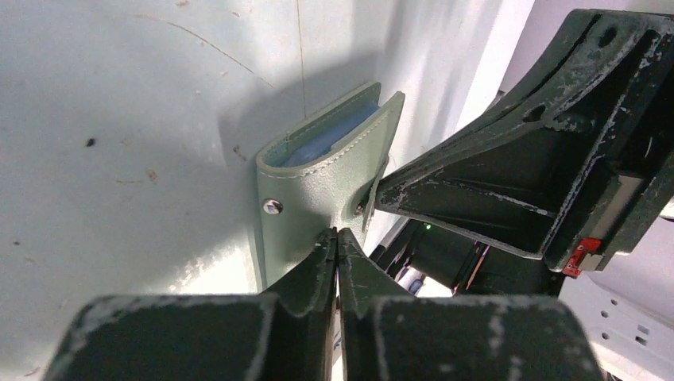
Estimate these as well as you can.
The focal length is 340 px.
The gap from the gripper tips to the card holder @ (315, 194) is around 1.4 inches.
